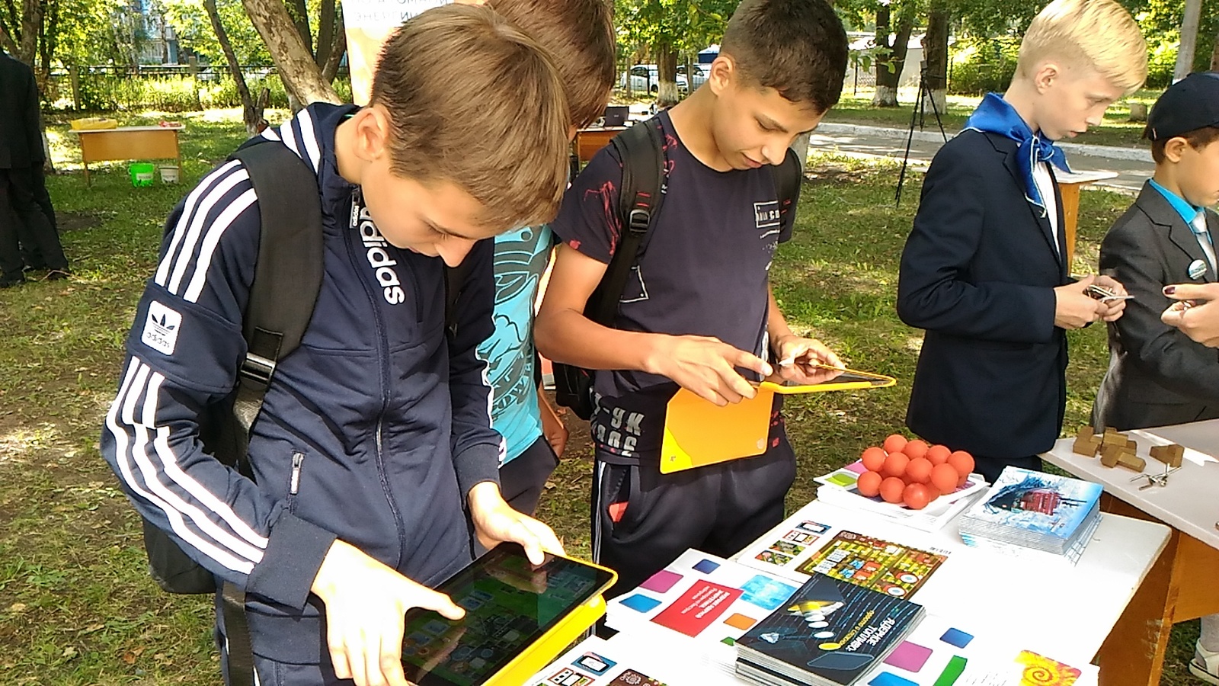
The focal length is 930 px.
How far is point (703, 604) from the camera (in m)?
1.48
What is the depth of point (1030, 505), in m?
1.77
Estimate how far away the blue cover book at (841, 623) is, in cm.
130.6
